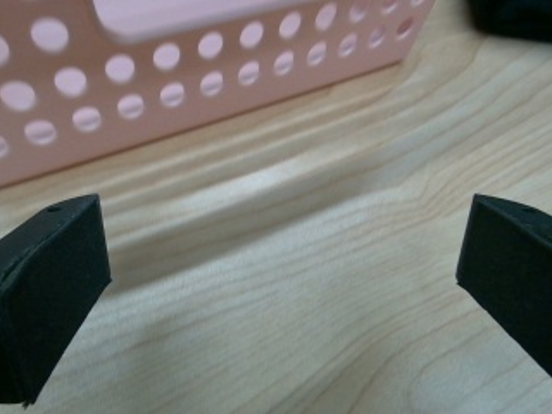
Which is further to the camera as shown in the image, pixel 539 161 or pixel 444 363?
pixel 539 161

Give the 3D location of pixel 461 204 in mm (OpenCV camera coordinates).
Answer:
(70, -1, 146)

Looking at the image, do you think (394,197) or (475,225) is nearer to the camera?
(475,225)

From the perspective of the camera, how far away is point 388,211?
141 millimetres

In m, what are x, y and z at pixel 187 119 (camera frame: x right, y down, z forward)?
(-0.035, -0.034, 0.144)

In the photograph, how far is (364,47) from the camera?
16.1 cm

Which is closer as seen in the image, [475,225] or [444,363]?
[475,225]

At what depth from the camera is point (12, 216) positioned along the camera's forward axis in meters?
0.125

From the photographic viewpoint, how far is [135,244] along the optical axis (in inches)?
4.89

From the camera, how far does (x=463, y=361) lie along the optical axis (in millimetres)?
116

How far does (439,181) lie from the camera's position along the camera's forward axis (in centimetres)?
15.0

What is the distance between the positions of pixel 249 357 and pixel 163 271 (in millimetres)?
39

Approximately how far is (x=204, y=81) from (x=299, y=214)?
0.059 metres

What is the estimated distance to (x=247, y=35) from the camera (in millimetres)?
125

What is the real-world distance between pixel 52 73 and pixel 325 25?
94 mm

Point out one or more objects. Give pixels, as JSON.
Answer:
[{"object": "cloth", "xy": [549, 18]}]

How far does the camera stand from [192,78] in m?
0.129

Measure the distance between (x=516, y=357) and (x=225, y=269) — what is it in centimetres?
9.4
